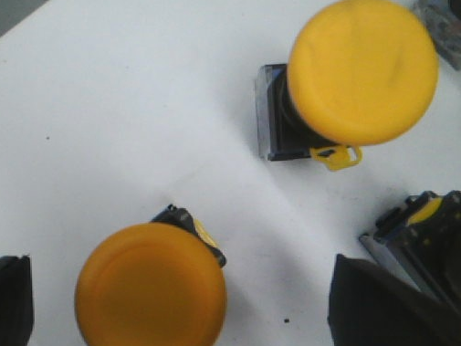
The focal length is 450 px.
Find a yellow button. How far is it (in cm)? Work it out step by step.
Pixel: (362, 69)
Edge pixels: (288, 71), (437, 71)
Apparent span = 437 - 288 = 149 px
Physical span: about 3.8 cm
Distance = focal length * physical span / apparent span = 450 * 3.8 / 149 = 11.5 cm
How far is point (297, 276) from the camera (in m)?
0.185
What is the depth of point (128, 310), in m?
0.109
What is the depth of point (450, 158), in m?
0.188
